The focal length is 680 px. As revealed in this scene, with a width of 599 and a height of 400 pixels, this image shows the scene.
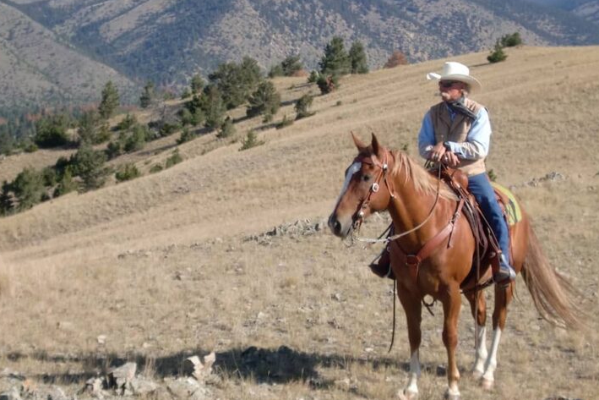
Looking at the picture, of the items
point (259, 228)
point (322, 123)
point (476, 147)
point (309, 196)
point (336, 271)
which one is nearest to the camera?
point (476, 147)

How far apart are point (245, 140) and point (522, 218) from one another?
33577mm

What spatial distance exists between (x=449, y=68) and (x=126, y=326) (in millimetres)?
5394

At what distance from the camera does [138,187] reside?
33.0 meters

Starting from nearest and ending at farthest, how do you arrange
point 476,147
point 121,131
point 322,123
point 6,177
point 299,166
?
1. point 476,147
2. point 299,166
3. point 322,123
4. point 6,177
5. point 121,131

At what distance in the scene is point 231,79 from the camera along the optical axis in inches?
2571

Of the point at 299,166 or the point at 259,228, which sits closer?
the point at 259,228

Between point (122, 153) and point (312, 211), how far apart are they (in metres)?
41.9

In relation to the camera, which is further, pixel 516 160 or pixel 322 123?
pixel 322 123

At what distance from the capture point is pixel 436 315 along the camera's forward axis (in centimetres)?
912

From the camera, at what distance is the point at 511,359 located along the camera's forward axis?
7519 millimetres

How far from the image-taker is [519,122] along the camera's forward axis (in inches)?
1233

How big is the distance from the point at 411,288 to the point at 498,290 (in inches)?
56.3

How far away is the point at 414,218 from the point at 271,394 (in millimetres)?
2183

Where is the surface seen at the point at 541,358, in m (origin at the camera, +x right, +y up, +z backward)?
(2.63, -1.73, -7.49)

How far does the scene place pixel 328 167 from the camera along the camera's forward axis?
98.0 ft

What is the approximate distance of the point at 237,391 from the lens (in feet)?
21.5

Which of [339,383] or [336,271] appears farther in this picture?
[336,271]

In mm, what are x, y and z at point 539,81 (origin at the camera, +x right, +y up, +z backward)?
(13393, 6607, -38259)

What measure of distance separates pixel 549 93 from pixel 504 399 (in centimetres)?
3002

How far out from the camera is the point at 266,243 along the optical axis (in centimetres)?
1428

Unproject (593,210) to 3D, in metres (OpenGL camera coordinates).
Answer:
(6.14, -0.21, -14.38)

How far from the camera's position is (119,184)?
36.3 m
